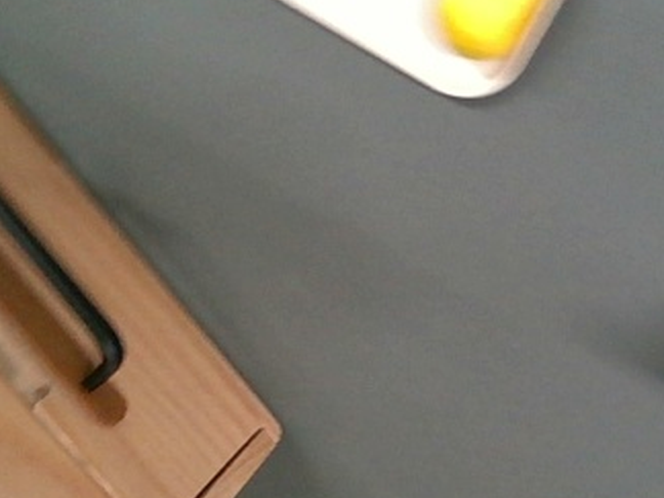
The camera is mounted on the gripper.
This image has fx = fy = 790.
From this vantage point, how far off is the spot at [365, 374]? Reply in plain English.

About 53.7 cm from the camera.

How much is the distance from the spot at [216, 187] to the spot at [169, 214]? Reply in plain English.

About 4.0 cm apart.

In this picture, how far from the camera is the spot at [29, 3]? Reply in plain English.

The spot at [29, 3] sits about 54.4 cm away.

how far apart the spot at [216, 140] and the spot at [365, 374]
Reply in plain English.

Around 18.2 cm, point to point.

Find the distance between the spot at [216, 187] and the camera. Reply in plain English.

Its depth is about 53.7 cm.

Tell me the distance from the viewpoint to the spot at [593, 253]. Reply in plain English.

Maybe 47.3 cm.

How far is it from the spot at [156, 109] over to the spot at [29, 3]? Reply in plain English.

They're about 10.3 cm apart.

